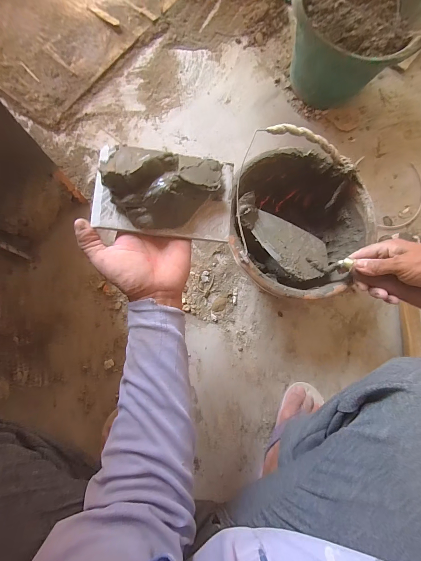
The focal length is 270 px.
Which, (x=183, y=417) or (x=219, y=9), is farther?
(x=219, y=9)

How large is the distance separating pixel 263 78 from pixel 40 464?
0.840 meters

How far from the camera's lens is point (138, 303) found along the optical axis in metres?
0.288

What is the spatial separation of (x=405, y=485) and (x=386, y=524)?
0.127 ft

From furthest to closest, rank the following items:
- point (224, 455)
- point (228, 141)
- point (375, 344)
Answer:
point (228, 141)
point (375, 344)
point (224, 455)

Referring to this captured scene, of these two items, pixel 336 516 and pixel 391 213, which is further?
pixel 391 213

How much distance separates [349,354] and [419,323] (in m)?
0.161

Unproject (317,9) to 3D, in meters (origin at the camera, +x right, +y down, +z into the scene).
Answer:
(0.209, -0.530, 0.531)

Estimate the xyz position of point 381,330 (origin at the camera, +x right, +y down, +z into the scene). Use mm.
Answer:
(371, 110, 591)

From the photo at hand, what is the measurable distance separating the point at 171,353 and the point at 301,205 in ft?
1.421

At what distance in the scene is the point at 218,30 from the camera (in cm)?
69.2

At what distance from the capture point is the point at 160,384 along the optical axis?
10.96 inches

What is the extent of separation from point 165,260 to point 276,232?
0.782 ft

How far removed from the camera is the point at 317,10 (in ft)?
1.744

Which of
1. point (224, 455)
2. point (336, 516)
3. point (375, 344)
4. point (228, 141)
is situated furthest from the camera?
point (228, 141)

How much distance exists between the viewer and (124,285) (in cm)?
27.5

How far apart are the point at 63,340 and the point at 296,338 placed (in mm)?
485

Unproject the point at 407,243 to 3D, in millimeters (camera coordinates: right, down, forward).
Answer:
(255, -47, 353)

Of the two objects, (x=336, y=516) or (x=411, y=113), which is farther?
(x=411, y=113)

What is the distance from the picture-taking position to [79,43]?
2.179 feet

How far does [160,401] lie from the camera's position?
27.6 cm

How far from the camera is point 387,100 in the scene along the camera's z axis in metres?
0.679

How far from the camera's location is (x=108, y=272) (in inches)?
10.89
